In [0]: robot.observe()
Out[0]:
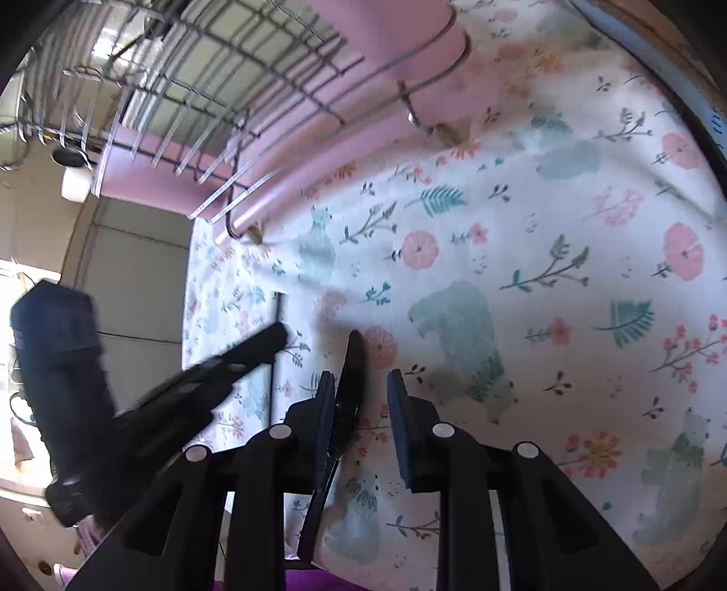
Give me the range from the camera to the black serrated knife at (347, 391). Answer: 14.8 centimetres.
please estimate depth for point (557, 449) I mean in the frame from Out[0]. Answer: 8.3 centimetres.
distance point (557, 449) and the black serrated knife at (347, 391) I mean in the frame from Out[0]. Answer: 11.0 centimetres.
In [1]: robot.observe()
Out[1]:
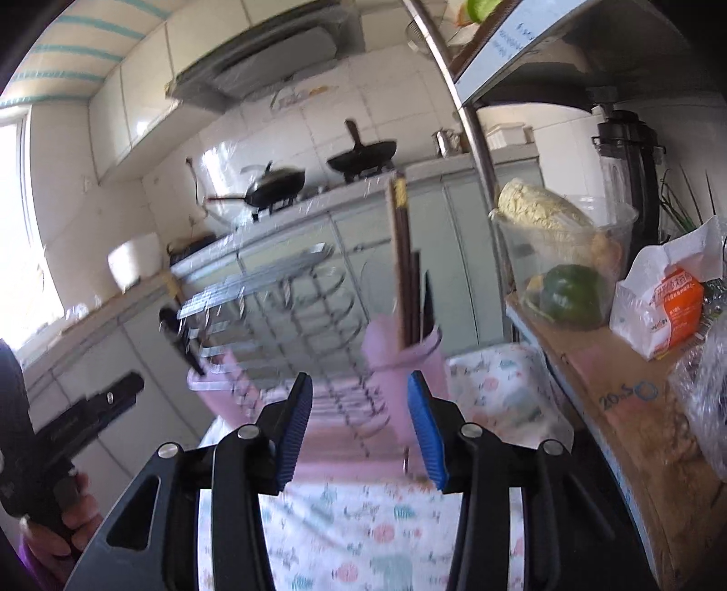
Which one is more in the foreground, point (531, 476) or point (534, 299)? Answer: Point (531, 476).
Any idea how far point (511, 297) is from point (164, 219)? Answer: 197.1 centimetres.
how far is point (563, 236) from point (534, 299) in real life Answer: 10.9 centimetres.
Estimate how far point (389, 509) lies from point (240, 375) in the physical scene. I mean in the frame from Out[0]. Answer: 10.6 centimetres.
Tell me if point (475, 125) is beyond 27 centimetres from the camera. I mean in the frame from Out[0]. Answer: No.
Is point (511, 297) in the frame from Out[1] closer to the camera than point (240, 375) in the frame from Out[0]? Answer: No.
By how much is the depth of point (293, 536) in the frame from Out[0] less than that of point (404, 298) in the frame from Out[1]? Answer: 7.6 centimetres.
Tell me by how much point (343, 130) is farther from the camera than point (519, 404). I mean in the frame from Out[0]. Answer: 4.0 centimetres.
